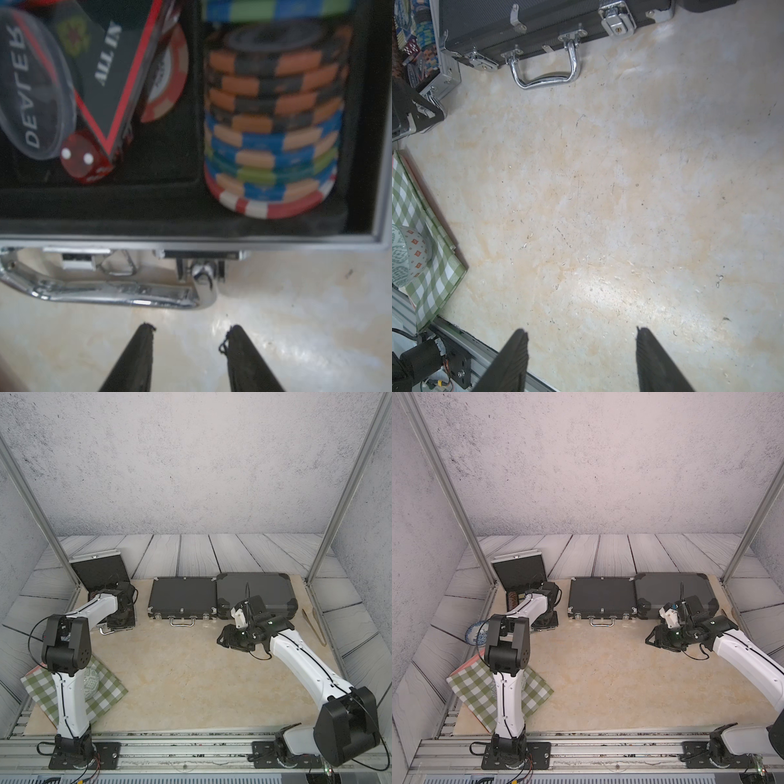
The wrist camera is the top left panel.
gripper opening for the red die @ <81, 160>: 1.7 cm.
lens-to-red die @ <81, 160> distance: 8.8 cm.
